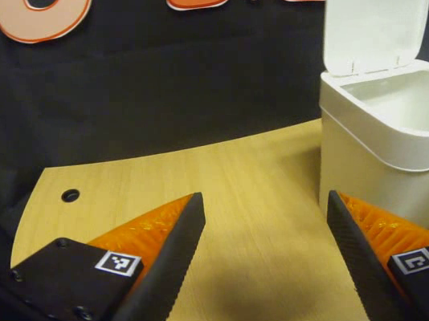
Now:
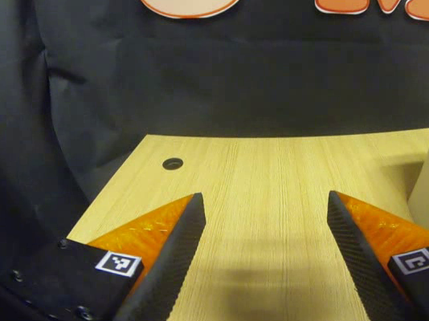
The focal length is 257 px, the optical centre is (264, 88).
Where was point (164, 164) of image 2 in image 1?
[63, 197]
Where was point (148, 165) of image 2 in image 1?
[49, 200]
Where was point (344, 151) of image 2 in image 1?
[240, 155]
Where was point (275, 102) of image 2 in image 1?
[151, 116]
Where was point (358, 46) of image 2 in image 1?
[226, 41]
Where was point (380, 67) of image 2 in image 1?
[257, 61]
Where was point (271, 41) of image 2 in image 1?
[128, 51]
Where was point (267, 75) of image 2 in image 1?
[133, 88]
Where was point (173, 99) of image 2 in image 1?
[52, 128]
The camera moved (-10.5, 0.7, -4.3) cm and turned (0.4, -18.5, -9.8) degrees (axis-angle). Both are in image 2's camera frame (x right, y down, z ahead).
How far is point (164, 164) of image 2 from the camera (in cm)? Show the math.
Match in image 1: (63, 197)
Lens distortion: too large to triangulate
Estimated depth ≈ 58.2 cm
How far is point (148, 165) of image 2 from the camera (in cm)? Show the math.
Match in image 1: (49, 200)
Lens distortion: too large to triangulate
Estimated depth ≈ 57.6 cm
